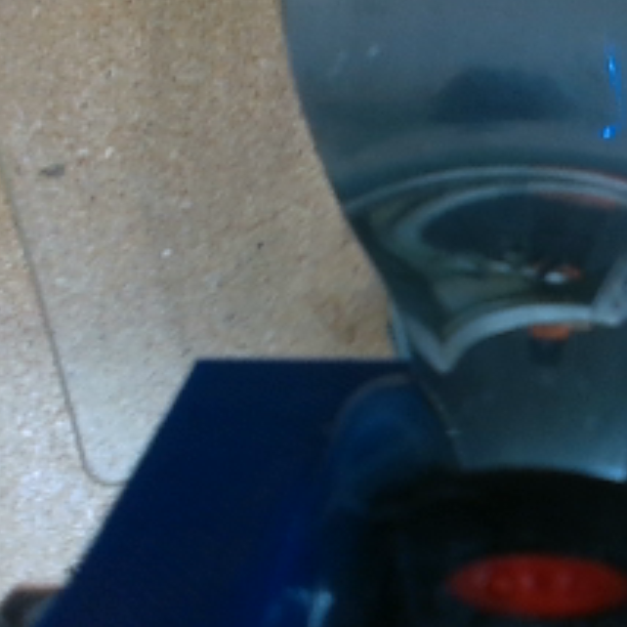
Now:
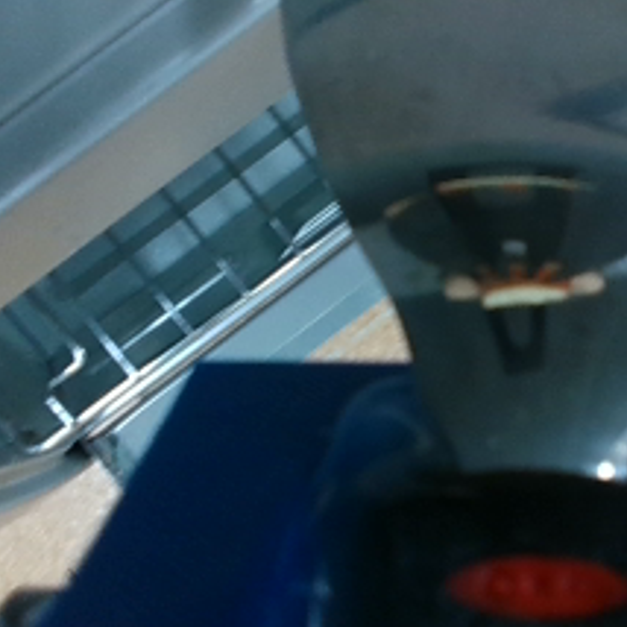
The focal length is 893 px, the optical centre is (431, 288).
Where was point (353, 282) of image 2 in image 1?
out of view
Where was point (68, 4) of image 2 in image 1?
out of view
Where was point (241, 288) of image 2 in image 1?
out of view
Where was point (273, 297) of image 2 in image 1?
out of view
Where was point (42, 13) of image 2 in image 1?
out of view
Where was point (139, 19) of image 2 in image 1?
out of view
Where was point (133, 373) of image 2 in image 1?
out of view
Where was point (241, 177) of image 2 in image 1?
out of view
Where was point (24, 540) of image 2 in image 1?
out of view
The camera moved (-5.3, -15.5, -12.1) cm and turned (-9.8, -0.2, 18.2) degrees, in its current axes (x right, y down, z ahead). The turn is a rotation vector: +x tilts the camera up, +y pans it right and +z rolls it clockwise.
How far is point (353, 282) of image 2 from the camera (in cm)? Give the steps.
In image 1: out of view, so can't triangulate
Depth ≈ 30.3 cm
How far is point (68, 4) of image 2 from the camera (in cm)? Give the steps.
In image 1: out of view, so can't triangulate
Depth ≈ 12.3 cm
